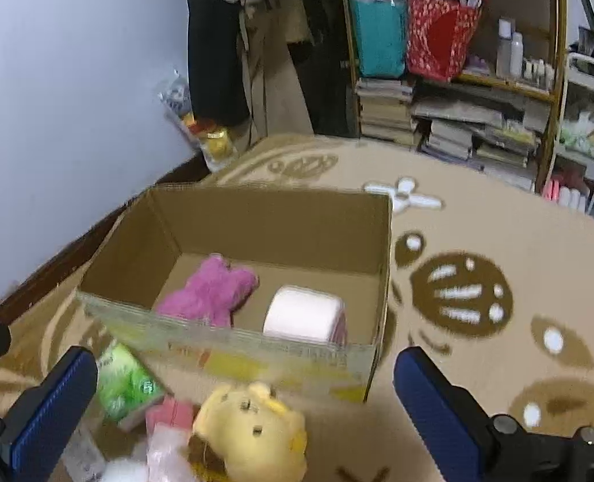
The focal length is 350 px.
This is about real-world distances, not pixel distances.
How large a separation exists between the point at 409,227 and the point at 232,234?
20.7cm

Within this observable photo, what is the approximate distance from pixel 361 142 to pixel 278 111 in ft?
2.130

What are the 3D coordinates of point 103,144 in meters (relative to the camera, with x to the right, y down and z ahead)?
(-0.659, -0.342, 1.060)

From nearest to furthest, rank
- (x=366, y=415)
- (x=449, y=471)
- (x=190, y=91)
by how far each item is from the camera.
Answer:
(x=449, y=471)
(x=366, y=415)
(x=190, y=91)

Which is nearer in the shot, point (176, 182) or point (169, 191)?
point (169, 191)

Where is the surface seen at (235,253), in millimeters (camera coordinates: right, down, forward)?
(-67, 13, 382)

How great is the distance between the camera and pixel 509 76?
2.807 feet

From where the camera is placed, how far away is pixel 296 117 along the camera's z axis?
1186 millimetres

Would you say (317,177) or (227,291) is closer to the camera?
(227,291)

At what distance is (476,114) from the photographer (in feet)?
3.180

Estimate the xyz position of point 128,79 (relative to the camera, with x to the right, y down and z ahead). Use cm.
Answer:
(-56.3, -56.8, 103.2)

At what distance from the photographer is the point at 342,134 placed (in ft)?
4.301

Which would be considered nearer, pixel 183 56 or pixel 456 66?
pixel 456 66

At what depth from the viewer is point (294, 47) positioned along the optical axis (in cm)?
107.6

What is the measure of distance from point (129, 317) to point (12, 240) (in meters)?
1.045

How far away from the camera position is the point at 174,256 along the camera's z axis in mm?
395

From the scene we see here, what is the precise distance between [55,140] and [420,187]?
1081 millimetres

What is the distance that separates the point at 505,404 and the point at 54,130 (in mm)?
1268

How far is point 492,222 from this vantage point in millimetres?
406

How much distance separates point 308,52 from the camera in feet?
3.611

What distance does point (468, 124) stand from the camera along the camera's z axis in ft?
3.294

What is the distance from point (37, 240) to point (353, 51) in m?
1.237

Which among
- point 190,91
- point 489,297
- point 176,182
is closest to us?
point 489,297
